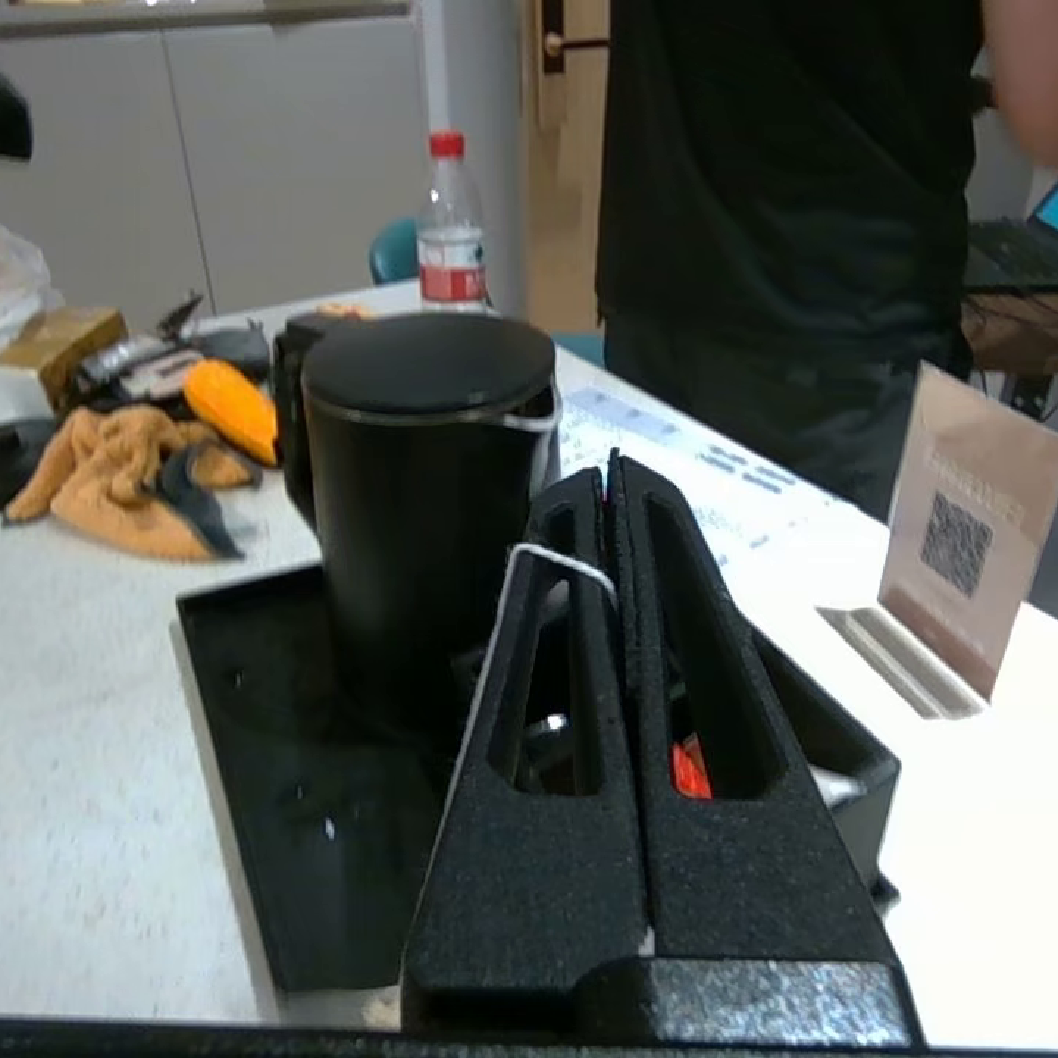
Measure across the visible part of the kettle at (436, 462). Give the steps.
True size ≈ 17.1 cm
Endpoints: (421, 313), (456, 653)
Apparent size = sqrt((456 - 421)^2 + (653 - 313)^2) = 342 px
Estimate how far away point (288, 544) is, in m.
0.68
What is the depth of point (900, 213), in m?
0.78
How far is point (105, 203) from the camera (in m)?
2.05
